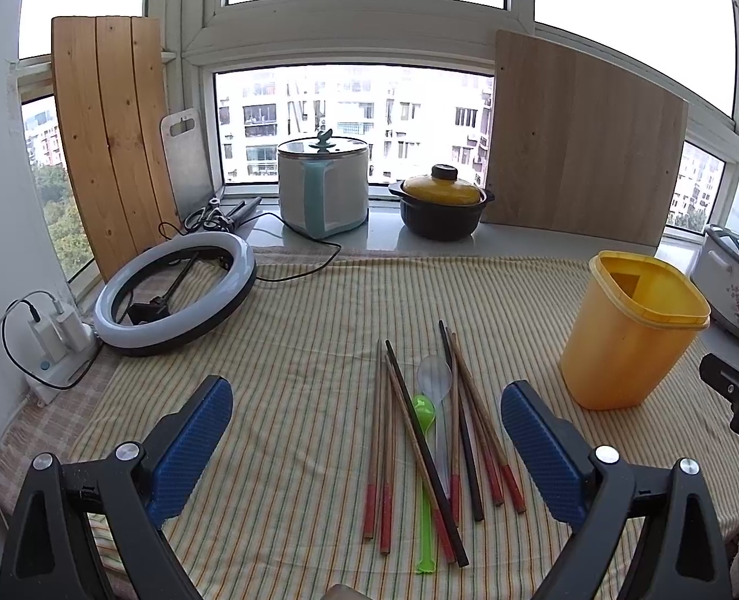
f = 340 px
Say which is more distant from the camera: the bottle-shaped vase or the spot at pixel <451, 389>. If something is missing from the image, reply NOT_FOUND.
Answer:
NOT_FOUND
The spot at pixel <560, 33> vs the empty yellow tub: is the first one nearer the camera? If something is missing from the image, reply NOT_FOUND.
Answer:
No.
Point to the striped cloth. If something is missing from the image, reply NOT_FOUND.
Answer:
<278, 379>
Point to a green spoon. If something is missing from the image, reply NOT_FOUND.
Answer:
<425, 524>
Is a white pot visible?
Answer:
Yes.
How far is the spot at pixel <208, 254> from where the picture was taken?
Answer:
About 47.4 cm.
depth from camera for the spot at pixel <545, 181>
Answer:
About 60.1 cm.
